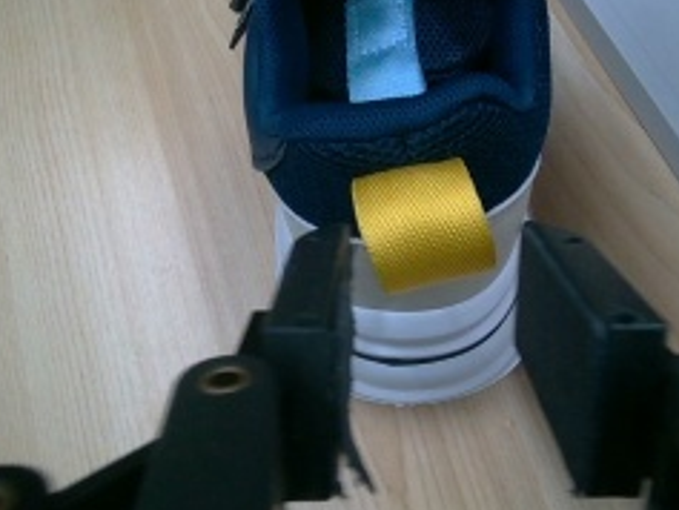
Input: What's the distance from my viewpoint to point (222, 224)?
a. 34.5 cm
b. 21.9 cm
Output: b. 21.9 cm
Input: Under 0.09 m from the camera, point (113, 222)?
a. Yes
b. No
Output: b. No
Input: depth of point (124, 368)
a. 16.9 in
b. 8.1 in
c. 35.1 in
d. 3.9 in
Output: b. 8.1 in
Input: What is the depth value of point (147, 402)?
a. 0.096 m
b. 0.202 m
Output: b. 0.202 m
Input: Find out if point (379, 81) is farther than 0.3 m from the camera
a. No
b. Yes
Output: a. No
